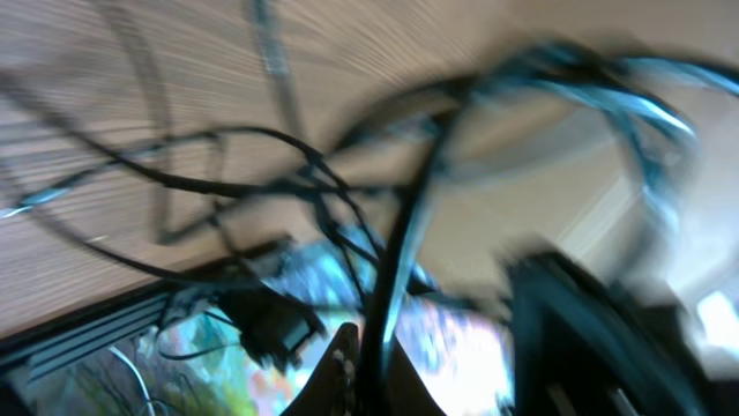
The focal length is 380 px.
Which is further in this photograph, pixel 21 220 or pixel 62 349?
pixel 62 349

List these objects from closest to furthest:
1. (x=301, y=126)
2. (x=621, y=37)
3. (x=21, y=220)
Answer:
(x=21, y=220), (x=301, y=126), (x=621, y=37)

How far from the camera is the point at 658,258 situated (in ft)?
2.522

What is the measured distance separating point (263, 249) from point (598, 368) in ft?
1.675

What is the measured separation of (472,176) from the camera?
35.63 inches

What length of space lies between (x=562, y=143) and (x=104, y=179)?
0.826 m

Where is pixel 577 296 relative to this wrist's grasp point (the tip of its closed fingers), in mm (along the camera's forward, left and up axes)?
(34, -73, 3)

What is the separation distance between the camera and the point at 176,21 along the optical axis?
0.251 m

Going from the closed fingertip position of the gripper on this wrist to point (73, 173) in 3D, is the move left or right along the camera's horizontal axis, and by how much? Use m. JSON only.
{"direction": "left", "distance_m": 0.207}

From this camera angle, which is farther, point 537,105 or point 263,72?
point 537,105

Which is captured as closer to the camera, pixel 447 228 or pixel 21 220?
pixel 21 220

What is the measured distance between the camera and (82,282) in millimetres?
333

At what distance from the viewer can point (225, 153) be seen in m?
0.379

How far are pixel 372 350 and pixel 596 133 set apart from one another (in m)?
0.875

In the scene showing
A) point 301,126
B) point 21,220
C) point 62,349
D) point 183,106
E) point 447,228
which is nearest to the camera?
point 21,220

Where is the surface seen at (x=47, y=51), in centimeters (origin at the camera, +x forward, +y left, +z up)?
(20.4, 17.7, 8.6)

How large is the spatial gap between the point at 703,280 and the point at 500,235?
395 millimetres

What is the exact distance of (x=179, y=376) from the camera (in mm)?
1501

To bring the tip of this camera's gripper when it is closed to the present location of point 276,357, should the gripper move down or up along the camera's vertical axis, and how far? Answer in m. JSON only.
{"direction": "down", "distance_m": 0.135}

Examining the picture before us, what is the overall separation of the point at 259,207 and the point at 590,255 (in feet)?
2.355

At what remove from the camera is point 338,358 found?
0.235 feet

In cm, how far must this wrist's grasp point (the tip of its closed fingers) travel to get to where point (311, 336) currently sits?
38.5

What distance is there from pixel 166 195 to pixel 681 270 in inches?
36.54

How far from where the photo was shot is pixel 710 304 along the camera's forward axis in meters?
0.740

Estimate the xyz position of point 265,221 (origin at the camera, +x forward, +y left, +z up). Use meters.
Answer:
(0.548, 0.154, -0.019)

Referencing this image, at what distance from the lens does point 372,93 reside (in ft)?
1.838

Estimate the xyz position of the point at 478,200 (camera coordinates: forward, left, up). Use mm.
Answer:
(908, -261, 20)
